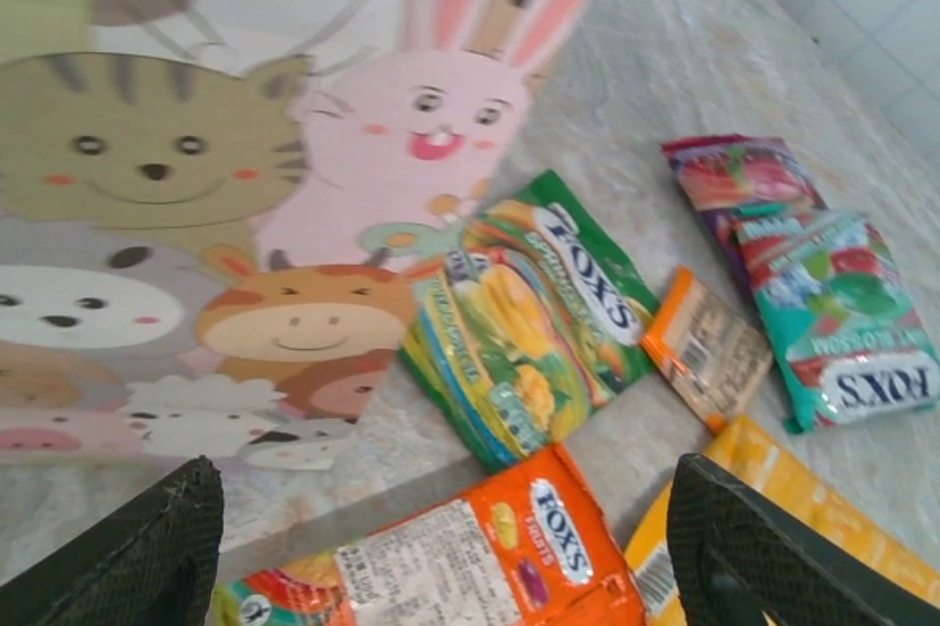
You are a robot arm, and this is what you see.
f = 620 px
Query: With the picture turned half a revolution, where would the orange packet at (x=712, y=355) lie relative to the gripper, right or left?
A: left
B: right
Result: A
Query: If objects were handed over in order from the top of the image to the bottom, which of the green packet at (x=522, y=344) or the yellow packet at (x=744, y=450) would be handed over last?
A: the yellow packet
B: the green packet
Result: A
